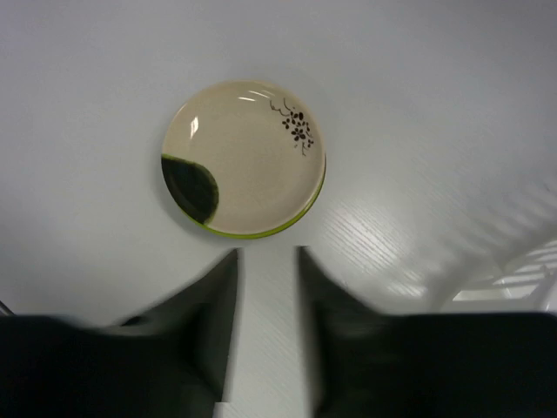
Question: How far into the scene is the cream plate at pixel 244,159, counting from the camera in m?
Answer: 0.350 metres.

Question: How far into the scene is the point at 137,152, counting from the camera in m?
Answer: 0.350 metres.

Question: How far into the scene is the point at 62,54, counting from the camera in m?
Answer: 0.365 metres.

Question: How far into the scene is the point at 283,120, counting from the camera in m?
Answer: 0.351 metres.

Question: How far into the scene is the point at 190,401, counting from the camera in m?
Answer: 0.068 metres.

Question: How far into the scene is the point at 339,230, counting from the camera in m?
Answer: 0.349 metres.

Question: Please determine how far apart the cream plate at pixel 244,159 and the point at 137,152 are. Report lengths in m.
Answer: 0.109 metres.

